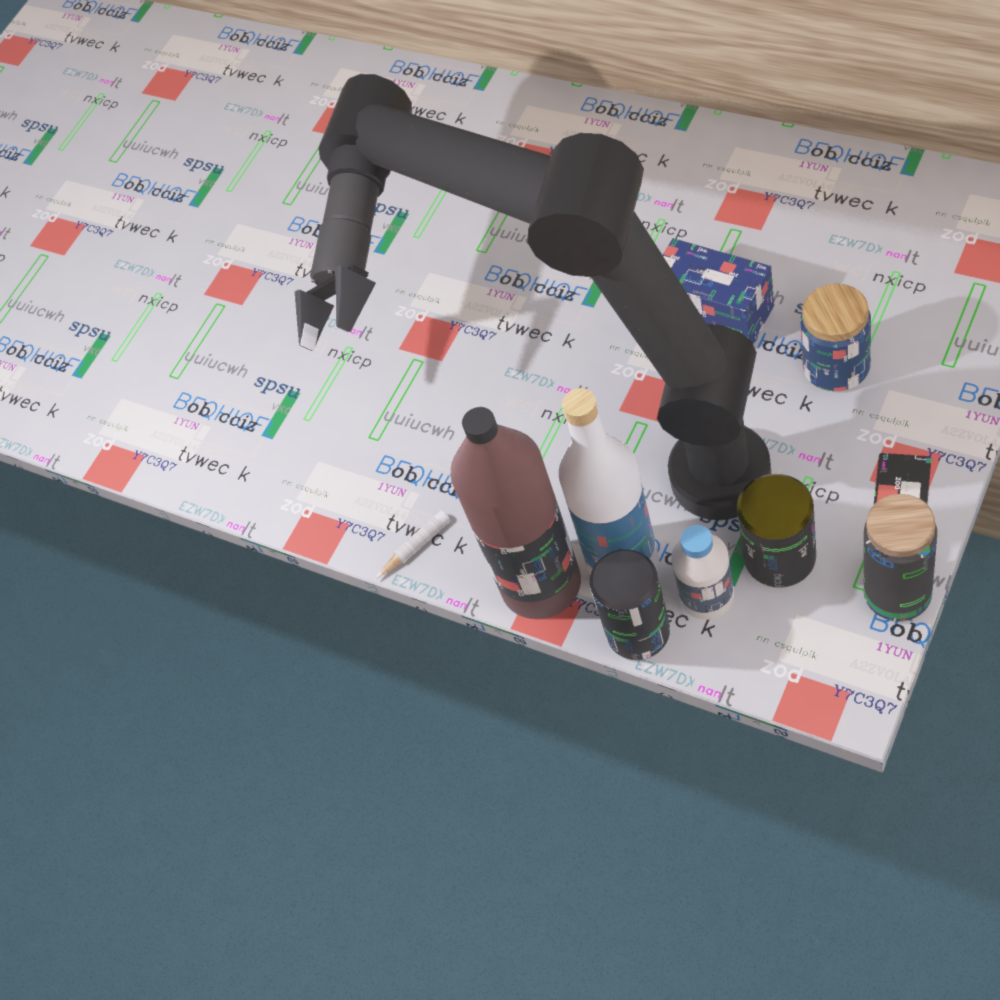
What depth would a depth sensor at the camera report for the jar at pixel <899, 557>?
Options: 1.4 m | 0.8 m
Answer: 1.4 m
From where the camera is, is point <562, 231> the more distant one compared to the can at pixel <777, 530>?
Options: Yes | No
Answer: No
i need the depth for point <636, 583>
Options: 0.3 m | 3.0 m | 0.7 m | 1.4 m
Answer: 1.4 m
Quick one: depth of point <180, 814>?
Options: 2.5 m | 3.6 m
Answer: 2.5 m
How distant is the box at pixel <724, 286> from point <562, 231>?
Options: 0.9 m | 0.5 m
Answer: 0.5 m
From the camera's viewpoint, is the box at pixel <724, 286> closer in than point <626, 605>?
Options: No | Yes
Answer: No
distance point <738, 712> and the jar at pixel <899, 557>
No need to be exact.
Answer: 0.2 m
